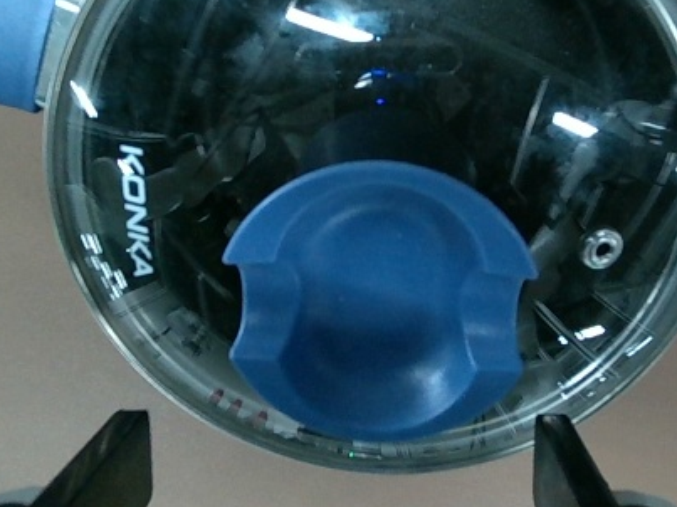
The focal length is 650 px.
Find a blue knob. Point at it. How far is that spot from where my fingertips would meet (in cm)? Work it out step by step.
Where the fingertips would meet: at (345, 426), depth ≈ 16.4 cm
Blue knob: at (383, 272), depth ≈ 12.4 cm
Forward = object depth − fingertip depth = 12.4 − 16.4 = -4.0 cm
Right of the fingertips ≈ 1.0 cm
Down from the fingertips ≈ -4.5 cm
Straight-line distance = √(forward² + right² + down²) = √((-4.0)² + 1.0² + (-4.5)²) = 6.1 cm
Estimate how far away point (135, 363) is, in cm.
17.8
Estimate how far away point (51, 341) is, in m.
0.293
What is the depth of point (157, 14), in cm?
14.5
